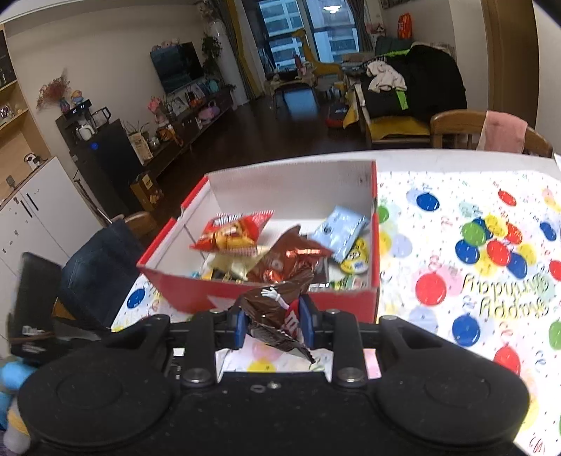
From the lens, the surface at 82,224 is about 5.3 ft away.
The Euclidean distance from the surface at 331,90 to the surface at 246,49 measures 6.0 ft.
Straight-line distance, the surface at 52,245 to the surface at 128,212: 2.8 ft.
From the viewpoint of this photo, the surface at 128,212 is 7.0 ft away.
The estimated depth of the surface at 52,245 from the camera is 4.4 ft.
The surface at 246,49 has a depth from the camera of 12.5 ft.
The extra depth of the surface at 331,90 over the surface at 252,216 is 10.2 ft.
